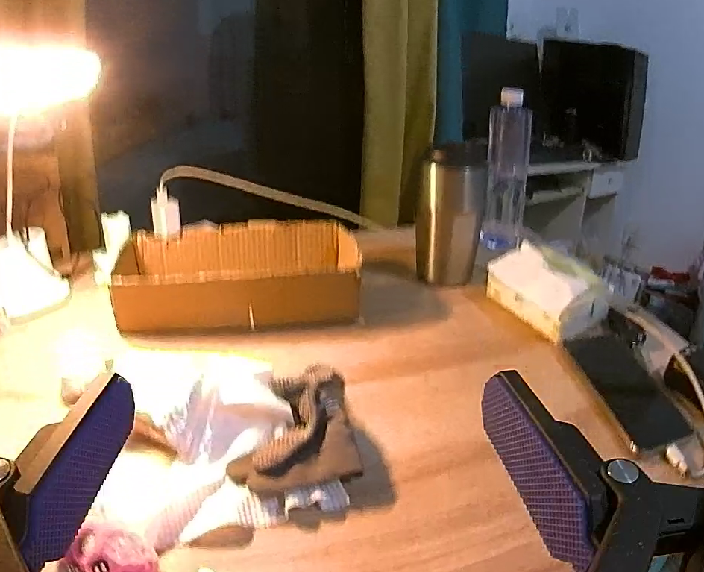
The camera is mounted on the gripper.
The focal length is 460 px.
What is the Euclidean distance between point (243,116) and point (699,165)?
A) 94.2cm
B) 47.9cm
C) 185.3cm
C
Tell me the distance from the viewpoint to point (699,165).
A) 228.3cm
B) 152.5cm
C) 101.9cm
B
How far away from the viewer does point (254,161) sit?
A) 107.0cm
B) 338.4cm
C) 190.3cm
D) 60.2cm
A
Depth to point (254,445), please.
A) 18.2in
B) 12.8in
B
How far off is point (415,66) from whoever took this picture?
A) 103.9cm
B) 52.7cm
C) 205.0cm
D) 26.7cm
A
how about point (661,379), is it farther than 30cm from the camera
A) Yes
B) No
A
